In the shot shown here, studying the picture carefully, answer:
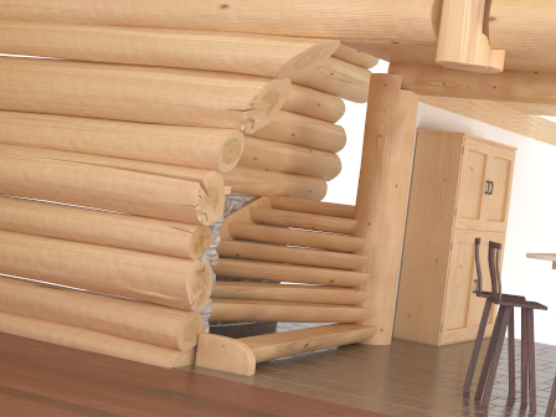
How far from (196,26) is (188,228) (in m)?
1.67

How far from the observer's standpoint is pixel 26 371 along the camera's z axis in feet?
26.9

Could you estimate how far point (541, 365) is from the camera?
1160 cm

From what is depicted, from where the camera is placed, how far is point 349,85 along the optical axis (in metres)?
13.4

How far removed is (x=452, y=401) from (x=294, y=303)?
2.56m

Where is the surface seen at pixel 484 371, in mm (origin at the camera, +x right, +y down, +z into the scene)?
(1717, 1357, 9084)

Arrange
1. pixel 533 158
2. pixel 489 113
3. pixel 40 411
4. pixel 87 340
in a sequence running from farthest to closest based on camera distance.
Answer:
1. pixel 533 158
2. pixel 489 113
3. pixel 87 340
4. pixel 40 411

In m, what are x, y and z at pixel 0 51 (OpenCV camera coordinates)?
(-2.55, -1.45, 10.35)

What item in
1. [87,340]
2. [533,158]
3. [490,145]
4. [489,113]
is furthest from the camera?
[533,158]

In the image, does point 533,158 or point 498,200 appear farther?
point 533,158

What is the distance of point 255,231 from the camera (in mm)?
11776

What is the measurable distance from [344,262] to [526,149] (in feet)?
17.6

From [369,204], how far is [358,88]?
236 centimetres

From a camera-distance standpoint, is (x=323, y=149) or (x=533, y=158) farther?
(x=533, y=158)

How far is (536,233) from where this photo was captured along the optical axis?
16806 mm

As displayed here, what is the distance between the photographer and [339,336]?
10832 millimetres

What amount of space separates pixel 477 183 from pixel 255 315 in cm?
386

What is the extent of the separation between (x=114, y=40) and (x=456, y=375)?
435 cm

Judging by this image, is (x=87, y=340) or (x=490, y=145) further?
(x=490, y=145)

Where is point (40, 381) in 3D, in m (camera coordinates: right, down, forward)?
(-1.66, 1.21, 7.90)

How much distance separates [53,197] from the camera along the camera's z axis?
9769 millimetres

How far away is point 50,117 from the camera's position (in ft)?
32.9

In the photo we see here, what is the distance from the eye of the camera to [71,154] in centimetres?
975
